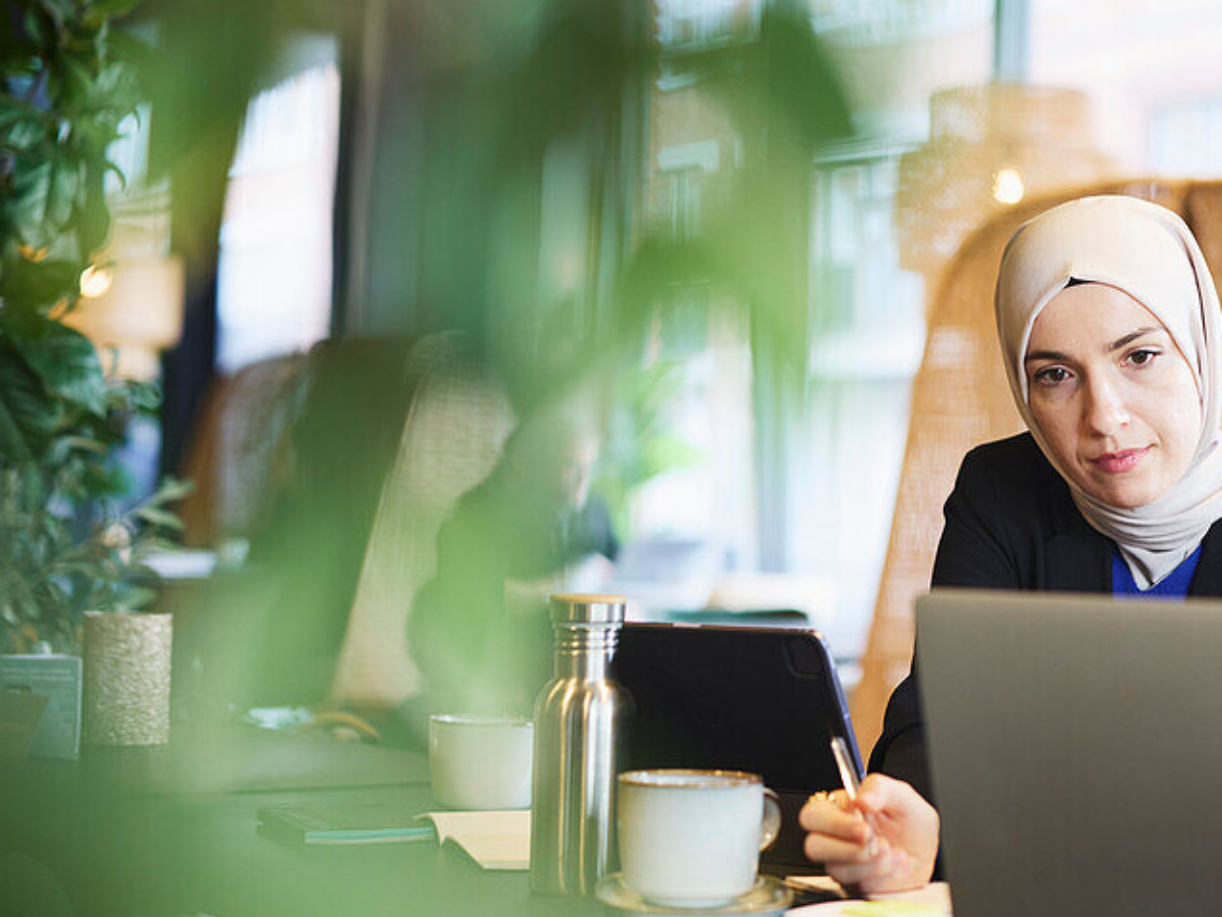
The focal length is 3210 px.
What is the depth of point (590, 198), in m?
1.25
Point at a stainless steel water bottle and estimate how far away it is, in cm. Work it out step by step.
Position in the image: (577, 748)
Endpoints: (567, 892), (590, 596)
Apparent size = sqrt((590 - 567)**2 + (892 - 596)**2) = 297 px
Physical size ~ 22.2 cm
Depth = focal length * physical size / apparent size = 3210 * 22.2 / 297 = 239.9 cm
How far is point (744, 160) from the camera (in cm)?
125.3
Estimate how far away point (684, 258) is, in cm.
125.8
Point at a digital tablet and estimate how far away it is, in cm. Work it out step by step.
Position in the image: (736, 710)
Endpoints: (619, 637), (836, 775)
Apparent size = sqrt((836 - 619)**2 + (775 - 637)**2) = 257 px
Physical size ~ 20.1 cm
Depth = focal length * physical size / apparent size = 3210 * 20.1 / 257 = 251.1 cm
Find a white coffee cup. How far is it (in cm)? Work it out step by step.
Position in the image: (694, 833)
Endpoints: (619, 844), (779, 823)
Apparent size = sqrt((779 - 619)**2 + (844 - 823)**2) = 161 px
Physical size ~ 11.6 cm
Depth = focal length * physical size / apparent size = 3210 * 11.6 / 161 = 231.3 cm
